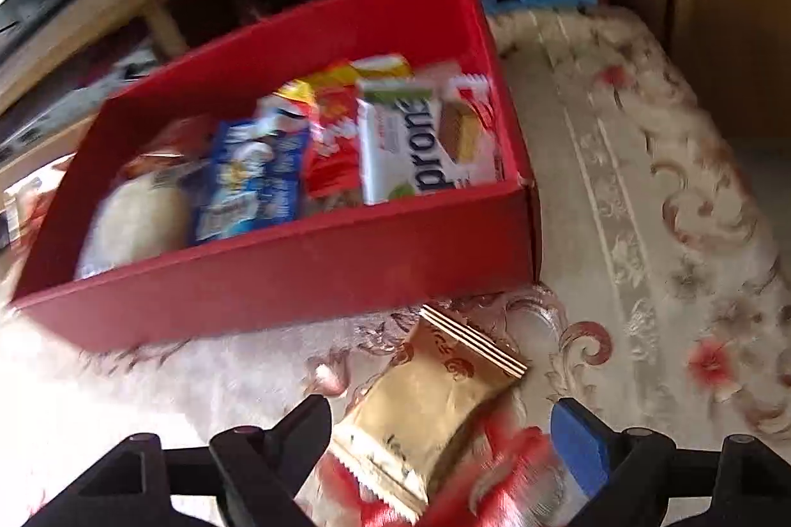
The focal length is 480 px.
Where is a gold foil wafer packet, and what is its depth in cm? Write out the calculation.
Location: (401, 435)
Edges: (366, 486), (479, 331)
Size in the image = sqrt((479 - 366)^2 + (486 - 331)^2) = 192 px
True size: about 7.8 cm
Distance = focal length * true size / size in the image = 480 * 7.8 / 192 = 19.5 cm
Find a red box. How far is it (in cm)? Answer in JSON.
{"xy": [461, 242], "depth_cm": 16.8}
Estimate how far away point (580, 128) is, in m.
0.236
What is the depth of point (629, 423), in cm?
16.9
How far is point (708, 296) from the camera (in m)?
0.182
